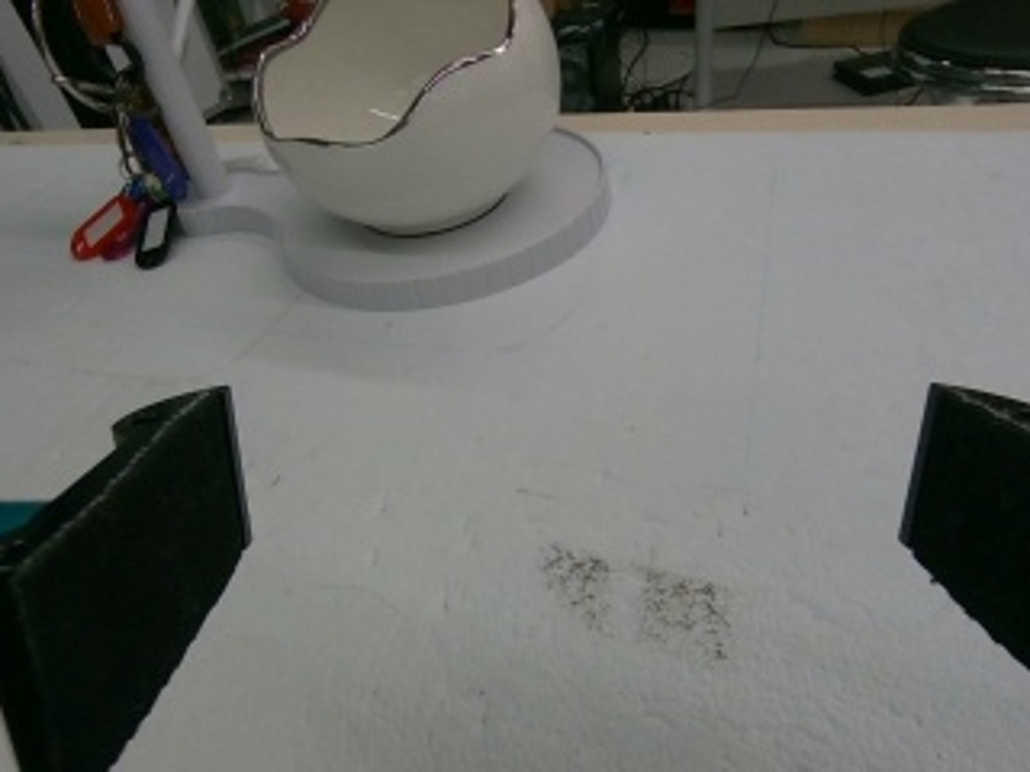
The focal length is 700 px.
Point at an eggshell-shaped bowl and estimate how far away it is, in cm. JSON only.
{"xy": [391, 159], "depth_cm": 26.7}
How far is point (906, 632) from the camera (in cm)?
16.6
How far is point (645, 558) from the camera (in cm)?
19.3
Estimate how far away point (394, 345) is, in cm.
28.4
